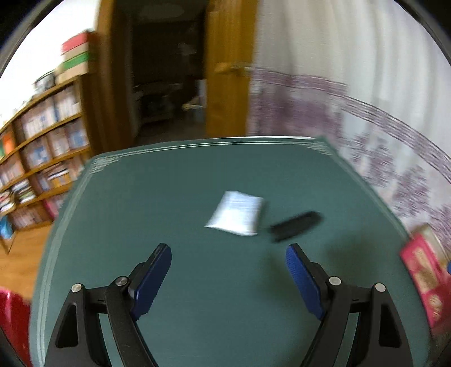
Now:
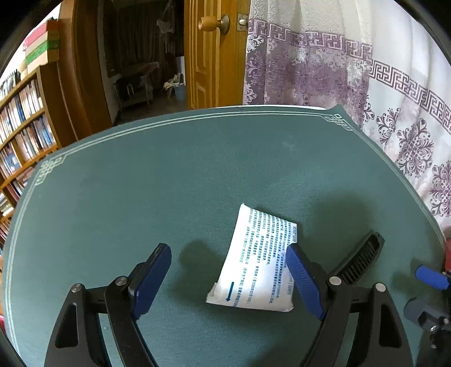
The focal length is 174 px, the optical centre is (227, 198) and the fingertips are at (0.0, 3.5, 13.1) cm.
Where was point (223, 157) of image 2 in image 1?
[230, 178]
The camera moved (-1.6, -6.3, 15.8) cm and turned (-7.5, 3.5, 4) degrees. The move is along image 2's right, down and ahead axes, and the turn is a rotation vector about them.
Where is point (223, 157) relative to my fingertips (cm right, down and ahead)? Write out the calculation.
Same point in image 1: (230, 178)
Lens distortion: small
Corrected for the turn = (230, 178) rotated by (7.5, -3.5, -4) degrees = (217, 155)
Shift in x = 217 − 223 = -6 px, too small to triangulate
Depth by eye ≈ 21.0 cm
Right of the camera = (x − centre x) × depth / focal length = (223 − 227) × 21.0 / 174 = -0.5 cm
Down from the camera = (y − centre y) × depth / focal length = (157 − 198) × 21.0 / 174 = -4.9 cm
From the fingertips = (right, down, depth) − fingertips = (-0.5, -4.9, 21.0) − (0.0, 3.5, 13.1) = (-0.5, -8.4, 7.9) cm
Between the fingers? no
